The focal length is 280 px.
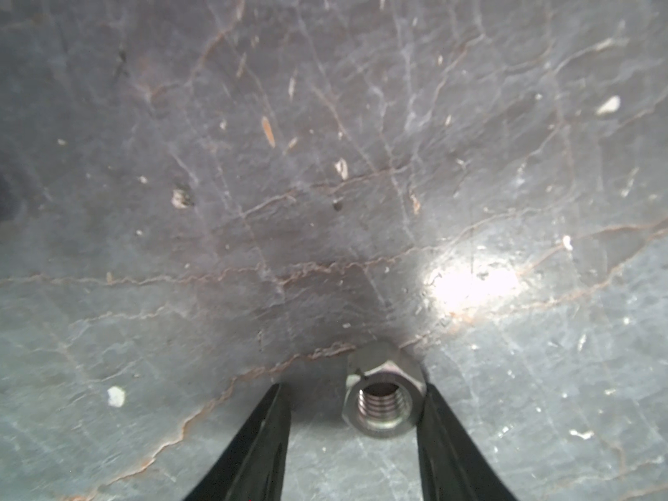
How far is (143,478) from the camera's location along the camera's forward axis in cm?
11.4

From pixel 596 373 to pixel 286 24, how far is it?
0.450 ft

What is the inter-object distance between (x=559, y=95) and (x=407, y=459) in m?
0.12

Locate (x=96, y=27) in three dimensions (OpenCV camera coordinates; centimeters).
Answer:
(-5.8, -5.1, 7.0)

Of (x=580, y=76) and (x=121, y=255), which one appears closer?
(x=580, y=76)

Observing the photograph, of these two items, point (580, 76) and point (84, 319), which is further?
point (84, 319)

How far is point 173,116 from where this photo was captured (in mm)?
75

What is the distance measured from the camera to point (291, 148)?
2.98 inches

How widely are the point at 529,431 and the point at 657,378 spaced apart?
45 millimetres

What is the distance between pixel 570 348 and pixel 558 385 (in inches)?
0.55

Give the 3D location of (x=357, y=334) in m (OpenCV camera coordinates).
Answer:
(0.008, 0.025, 0.091)

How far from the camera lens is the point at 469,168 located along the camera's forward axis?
0.07 m

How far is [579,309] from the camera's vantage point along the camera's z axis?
0.276 feet

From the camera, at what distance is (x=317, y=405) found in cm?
9.9

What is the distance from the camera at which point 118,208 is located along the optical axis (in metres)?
0.08

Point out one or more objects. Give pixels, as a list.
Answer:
- silver nut (384, 401)

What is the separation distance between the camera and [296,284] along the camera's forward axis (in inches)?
3.42
